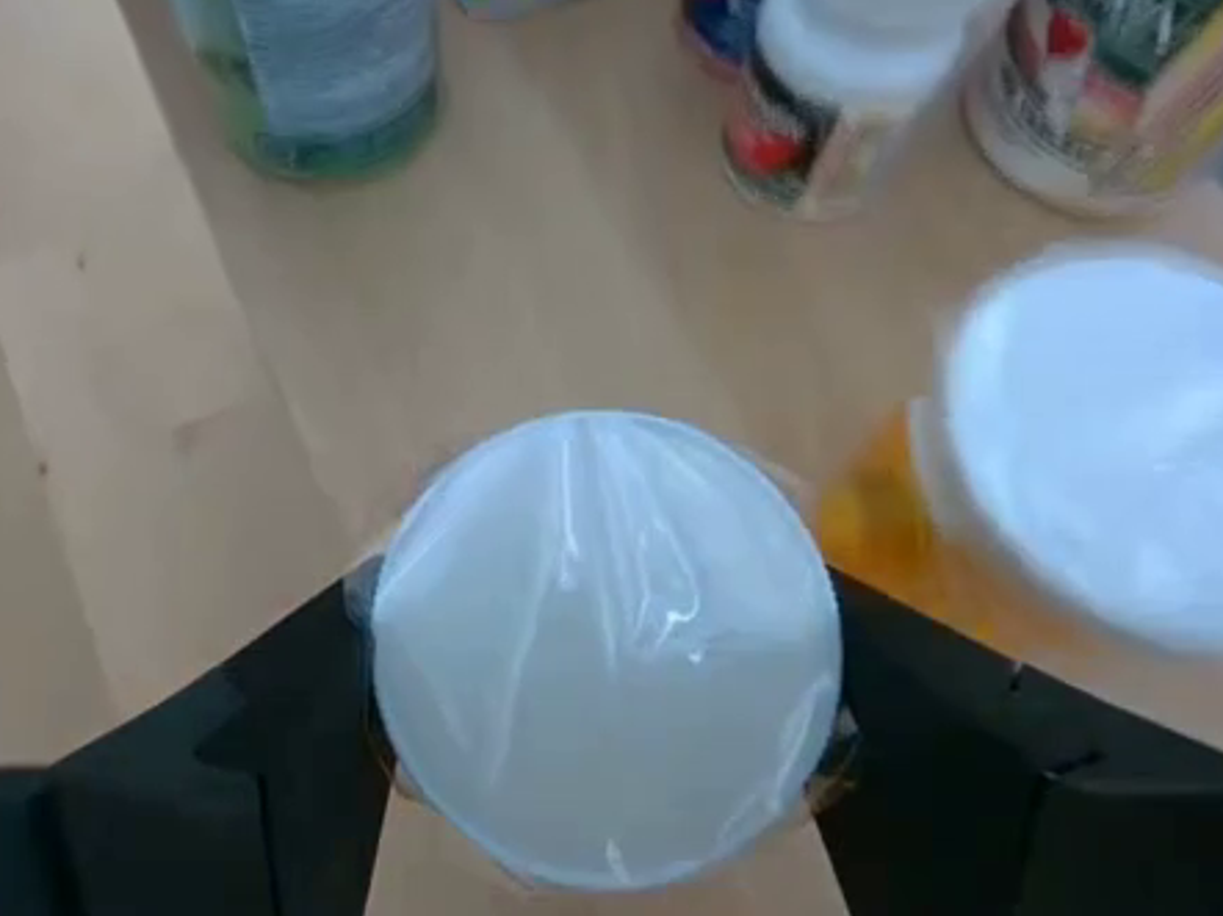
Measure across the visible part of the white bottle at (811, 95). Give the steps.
Actual size: about 2.9 cm
Endpoints: (744, 74), (905, 125)
Size in the image = sqrt((905 - 744)^2 + (125 - 74)^2) = 169 px
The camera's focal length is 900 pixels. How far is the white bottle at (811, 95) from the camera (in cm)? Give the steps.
Distance from the camera = focal length * actual size / size in the image = 900 * 2.9 / 169 = 15.4 cm
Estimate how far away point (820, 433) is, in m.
0.163
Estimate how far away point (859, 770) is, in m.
0.081
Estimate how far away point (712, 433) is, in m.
0.163
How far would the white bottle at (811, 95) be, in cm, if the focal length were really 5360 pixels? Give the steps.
Distance from the camera = focal length * actual size / size in the image = 5360 * 2.9 / 169 = 92.0 cm
